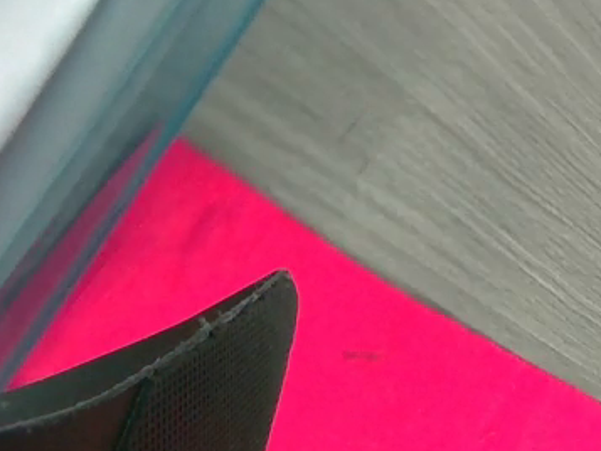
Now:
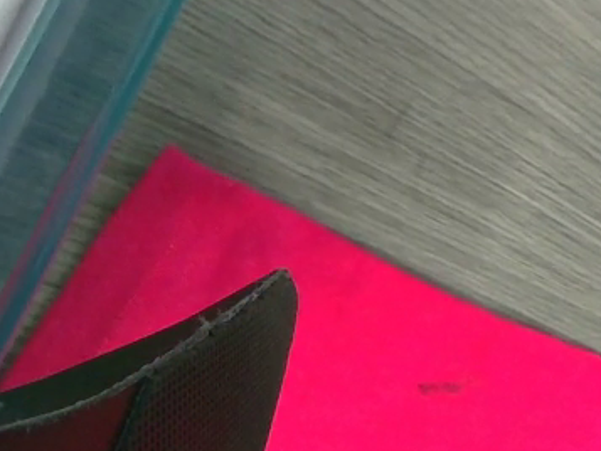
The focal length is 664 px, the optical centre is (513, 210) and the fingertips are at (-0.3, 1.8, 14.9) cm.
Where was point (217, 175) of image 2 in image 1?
[195, 152]
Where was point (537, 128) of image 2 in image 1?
[461, 149]
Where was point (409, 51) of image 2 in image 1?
[365, 74]
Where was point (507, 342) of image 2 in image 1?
[419, 323]
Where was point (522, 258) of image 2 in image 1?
[438, 254]
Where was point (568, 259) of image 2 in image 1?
[475, 260]
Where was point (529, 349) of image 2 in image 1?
[437, 331]
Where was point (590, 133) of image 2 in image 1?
[503, 158]
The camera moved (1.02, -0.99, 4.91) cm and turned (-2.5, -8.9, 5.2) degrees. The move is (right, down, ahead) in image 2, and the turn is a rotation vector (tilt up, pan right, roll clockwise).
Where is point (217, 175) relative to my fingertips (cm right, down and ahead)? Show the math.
In image 1: (195, 152)
Lens distortion: small
With the camera's turn undone = (195, 152) rotated by (2.5, 8.9, -5.2) degrees = (308, 150)
Disparity in x = 308 − 217 = 91 px
Pixels from centre = 308 − 513 = -205 px
Depth = (focal length × move right − pixels from centre × move ahead) ÷ disparity = (664 × 1.02 − (-205) × 4.91) ÷ 91 = (677.28 − (-1006.55)) ÷ 91 = 1683.83 ÷ 91 = 18.5 cm
Right of the camera = (x − centre x) × depth ÷ focal length = (217 − 513) × 18.5 ÷ 664 = -8.2 cm
Down from the camera = (y − centre y) × depth ÷ focal length = (175 − 210) × 18.5 ÷ 664 = -1.0 cm
From the fingertips = (right, down, depth) − fingertips = (-8.2, -1.0, 18.5) − (-0.3, 1.8, 14.9) = (-7.9, -2.8, 3.6) cm
Between the fingers? no
